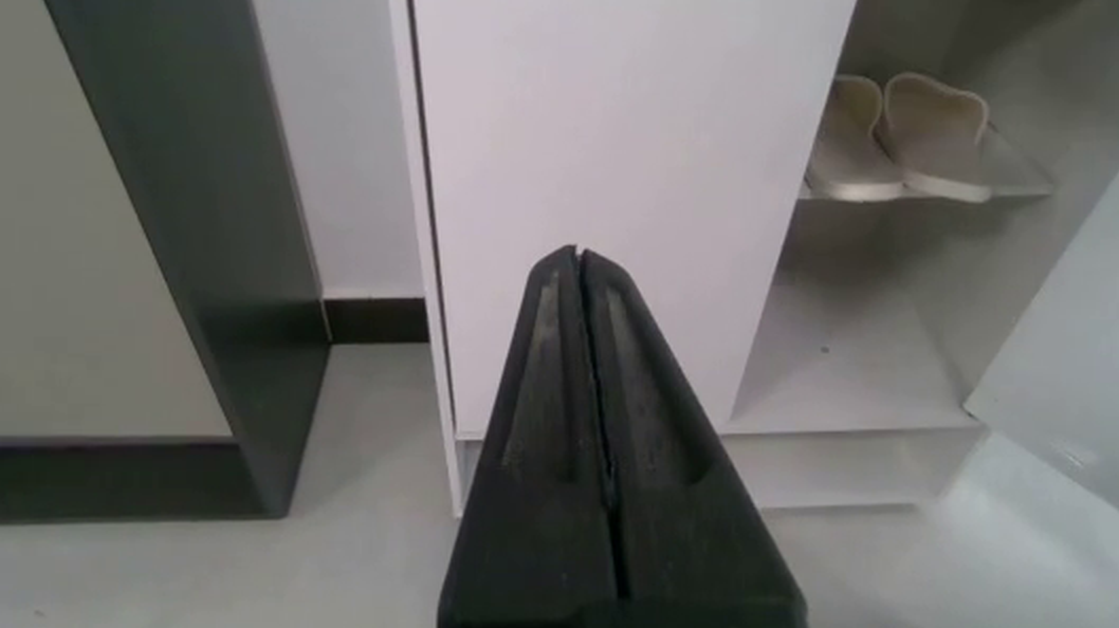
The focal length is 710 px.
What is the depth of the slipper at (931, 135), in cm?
53.4
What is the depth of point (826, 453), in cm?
71.8
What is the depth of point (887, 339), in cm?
69.6
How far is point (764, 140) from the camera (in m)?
0.430
